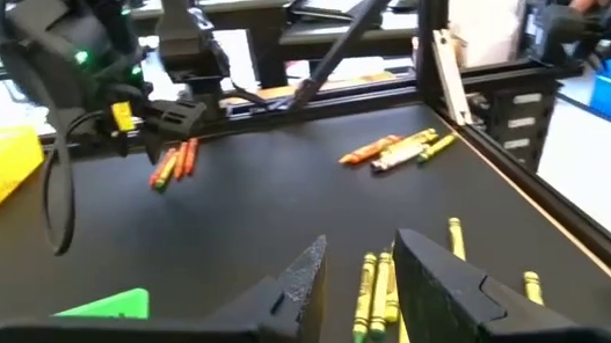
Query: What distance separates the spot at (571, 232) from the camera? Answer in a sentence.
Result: In camera coordinates, the spot at (571, 232) has a depth of 13.3 inches.
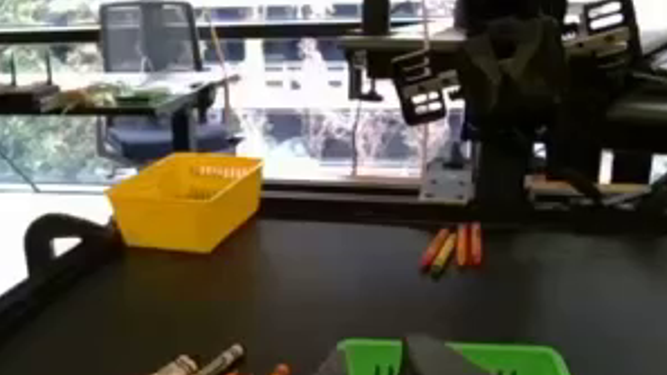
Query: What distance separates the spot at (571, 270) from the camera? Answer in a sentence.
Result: In camera coordinates, the spot at (571, 270) has a depth of 24.6 inches.
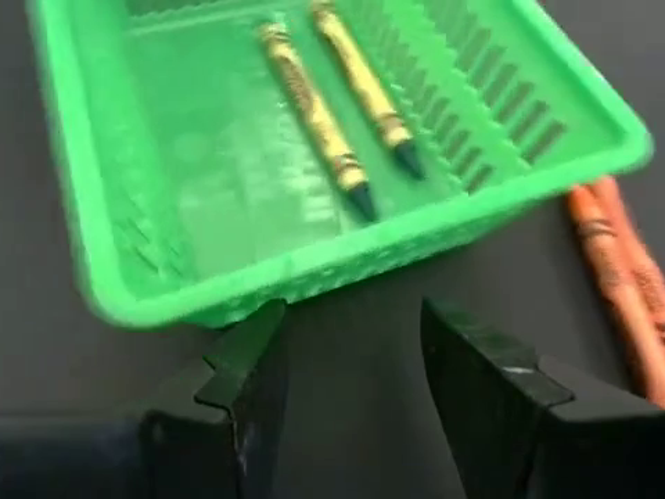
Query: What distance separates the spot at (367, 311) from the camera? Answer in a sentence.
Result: In camera coordinates, the spot at (367, 311) has a depth of 5.4 inches.
